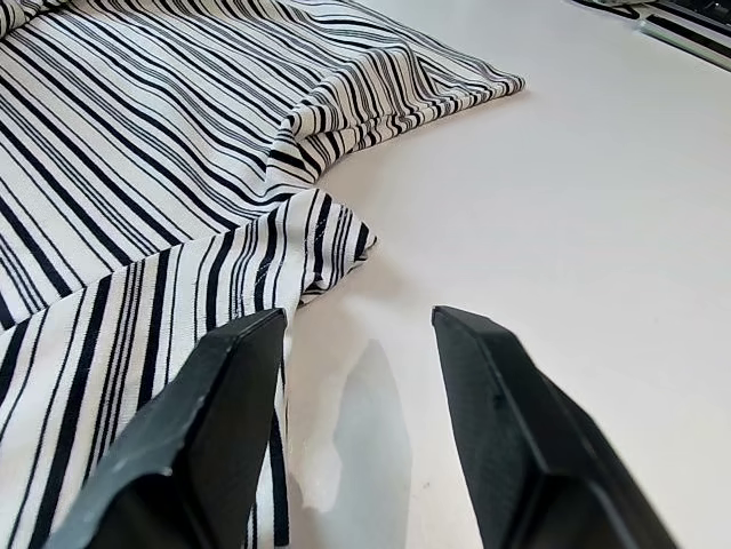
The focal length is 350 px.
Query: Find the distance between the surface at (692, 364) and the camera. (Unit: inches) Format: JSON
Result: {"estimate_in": 5.9}
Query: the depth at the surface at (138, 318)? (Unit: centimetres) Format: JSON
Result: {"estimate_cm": 12.7}
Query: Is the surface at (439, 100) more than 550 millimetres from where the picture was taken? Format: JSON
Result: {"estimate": false}
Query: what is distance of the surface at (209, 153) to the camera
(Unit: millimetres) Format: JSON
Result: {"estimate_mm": 190}
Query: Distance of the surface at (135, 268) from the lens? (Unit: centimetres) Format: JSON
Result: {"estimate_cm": 13.8}
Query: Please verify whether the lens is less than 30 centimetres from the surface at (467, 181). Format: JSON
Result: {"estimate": true}
